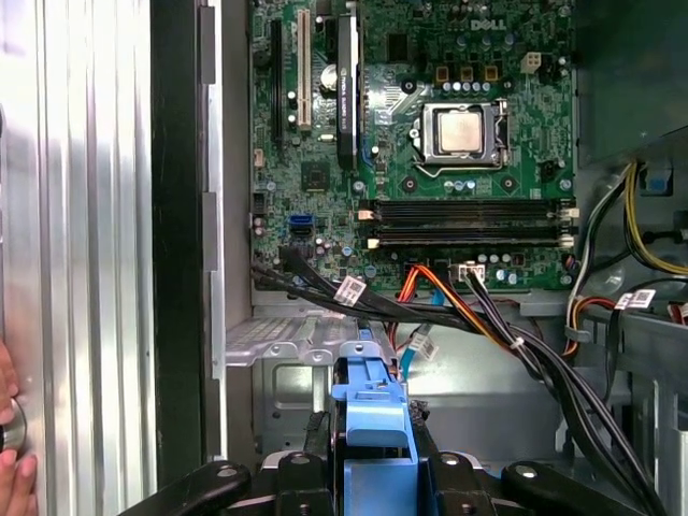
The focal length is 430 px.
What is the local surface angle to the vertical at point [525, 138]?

~88 deg.

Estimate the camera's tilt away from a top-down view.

~2 deg.

